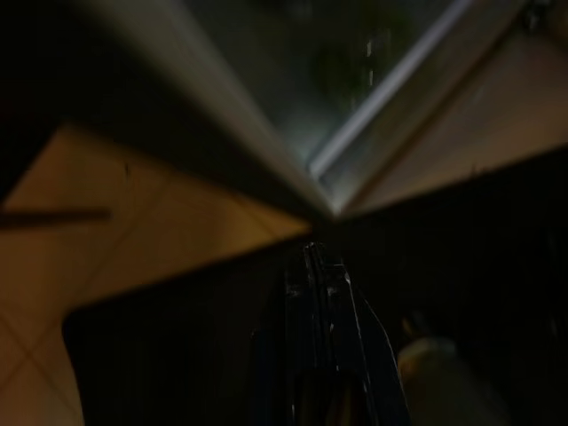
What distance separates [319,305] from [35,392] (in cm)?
108.4

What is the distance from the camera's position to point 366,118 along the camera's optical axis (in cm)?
57.9

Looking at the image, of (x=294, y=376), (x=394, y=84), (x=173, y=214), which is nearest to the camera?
(x=294, y=376)

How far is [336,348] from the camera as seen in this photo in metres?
0.070

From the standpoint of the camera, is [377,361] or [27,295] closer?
[377,361]

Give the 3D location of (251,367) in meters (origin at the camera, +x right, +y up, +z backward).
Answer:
(-0.007, -0.032, -0.073)

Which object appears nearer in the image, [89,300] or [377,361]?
[377,361]

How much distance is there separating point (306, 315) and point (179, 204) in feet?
2.583

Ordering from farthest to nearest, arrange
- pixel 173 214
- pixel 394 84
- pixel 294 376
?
1. pixel 173 214
2. pixel 394 84
3. pixel 294 376

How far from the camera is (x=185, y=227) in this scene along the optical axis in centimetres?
81.4

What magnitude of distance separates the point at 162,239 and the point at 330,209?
40.7cm

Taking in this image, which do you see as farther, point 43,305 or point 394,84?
point 43,305

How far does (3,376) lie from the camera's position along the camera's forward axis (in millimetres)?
883

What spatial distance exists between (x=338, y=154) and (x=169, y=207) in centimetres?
43.7

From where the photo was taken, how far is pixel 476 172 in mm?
661

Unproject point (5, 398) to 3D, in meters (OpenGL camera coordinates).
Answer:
(-0.703, -0.463, -0.880)

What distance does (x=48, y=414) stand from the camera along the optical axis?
84.8cm

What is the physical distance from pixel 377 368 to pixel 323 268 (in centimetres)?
2.9

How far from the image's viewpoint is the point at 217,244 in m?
0.794

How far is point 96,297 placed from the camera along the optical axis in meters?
0.846

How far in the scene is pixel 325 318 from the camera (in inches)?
2.99

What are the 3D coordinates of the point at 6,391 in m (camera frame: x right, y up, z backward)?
(-0.703, -0.449, -0.881)
